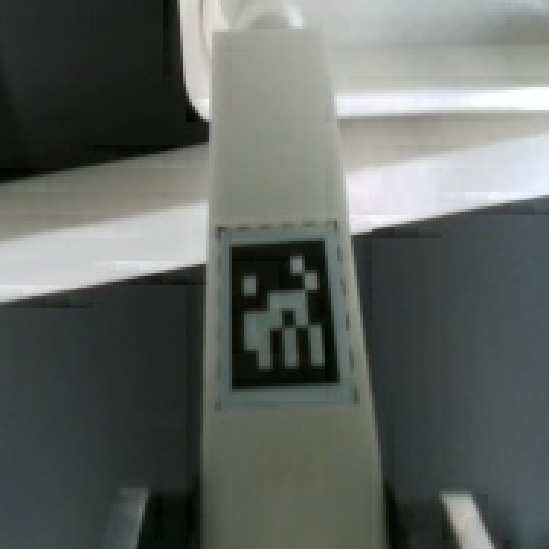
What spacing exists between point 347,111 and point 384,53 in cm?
2.4

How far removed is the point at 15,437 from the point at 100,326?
0.282ft

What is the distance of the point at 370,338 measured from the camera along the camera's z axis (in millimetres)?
297

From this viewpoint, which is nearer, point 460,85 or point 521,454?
point 460,85

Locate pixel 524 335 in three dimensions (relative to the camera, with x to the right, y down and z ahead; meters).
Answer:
(0.163, 0.022, 0.307)

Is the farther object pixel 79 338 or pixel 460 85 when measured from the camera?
pixel 79 338

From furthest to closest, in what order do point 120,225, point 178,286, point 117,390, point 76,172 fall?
point 117,390
point 178,286
point 76,172
point 120,225

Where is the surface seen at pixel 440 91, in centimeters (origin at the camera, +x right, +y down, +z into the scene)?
(7.8, -4.9, 22.1)

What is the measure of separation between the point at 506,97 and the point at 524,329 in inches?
4.72

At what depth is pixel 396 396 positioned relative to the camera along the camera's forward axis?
319 mm

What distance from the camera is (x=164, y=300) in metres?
0.271

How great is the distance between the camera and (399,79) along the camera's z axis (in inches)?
8.78

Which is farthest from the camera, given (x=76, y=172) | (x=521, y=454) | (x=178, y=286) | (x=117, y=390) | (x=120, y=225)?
(x=521, y=454)

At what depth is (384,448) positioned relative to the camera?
13.38 inches

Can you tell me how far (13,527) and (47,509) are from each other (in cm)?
3.0

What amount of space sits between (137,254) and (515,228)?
0.213m

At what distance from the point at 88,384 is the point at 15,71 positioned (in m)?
0.122

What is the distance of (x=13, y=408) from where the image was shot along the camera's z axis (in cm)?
29.4

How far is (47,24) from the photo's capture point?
0.207 m

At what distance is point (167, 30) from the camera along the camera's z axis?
0.698 ft

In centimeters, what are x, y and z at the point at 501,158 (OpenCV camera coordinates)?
(10.5, -3.0, 21.8)

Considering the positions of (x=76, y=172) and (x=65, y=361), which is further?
(x=65, y=361)

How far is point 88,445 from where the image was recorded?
0.312m
